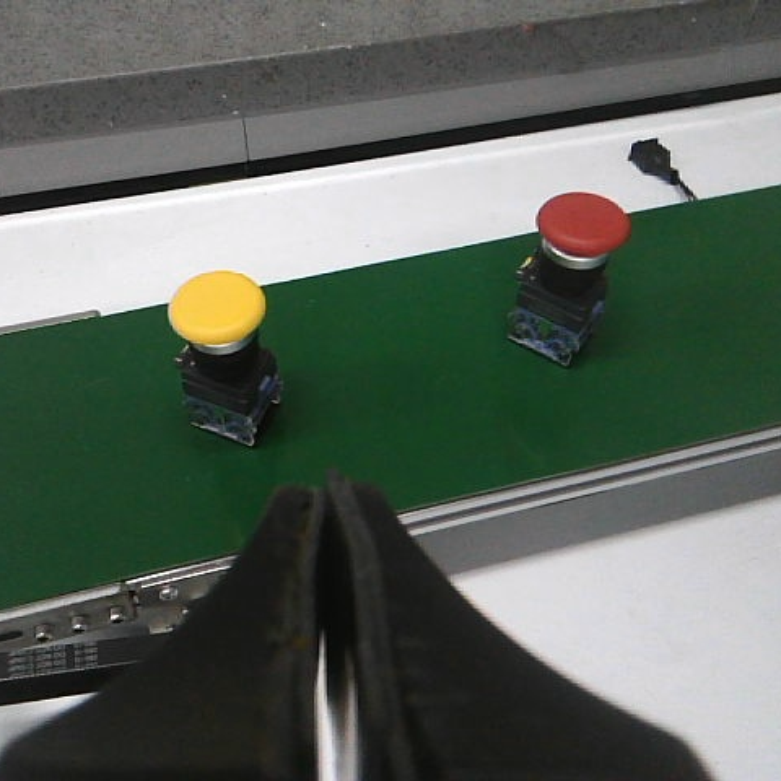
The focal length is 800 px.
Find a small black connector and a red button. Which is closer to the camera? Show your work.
Small black connector: at (650, 155), depth: about 58.5 cm
Red button: at (581, 223), depth: about 33.7 cm
Depths: 33.7 < 58.5
Closer to the camera: red button
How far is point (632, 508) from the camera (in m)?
0.386
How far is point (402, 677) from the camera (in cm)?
6.6
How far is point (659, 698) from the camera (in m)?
0.357
